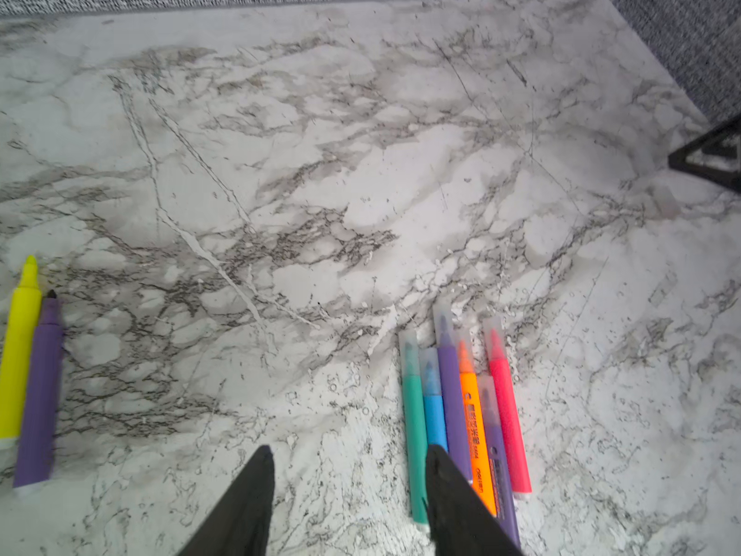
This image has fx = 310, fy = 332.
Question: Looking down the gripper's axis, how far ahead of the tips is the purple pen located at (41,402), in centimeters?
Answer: Estimated 8.3 centimeters.

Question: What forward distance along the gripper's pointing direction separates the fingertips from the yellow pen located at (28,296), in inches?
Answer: 5.1 inches in the pointing direction.

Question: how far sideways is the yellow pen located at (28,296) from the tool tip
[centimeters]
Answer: Just about 22.3 centimeters left.

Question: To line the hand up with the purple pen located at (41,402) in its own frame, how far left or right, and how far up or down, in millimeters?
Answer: Shift 196 millimeters left and 65 millimeters down.

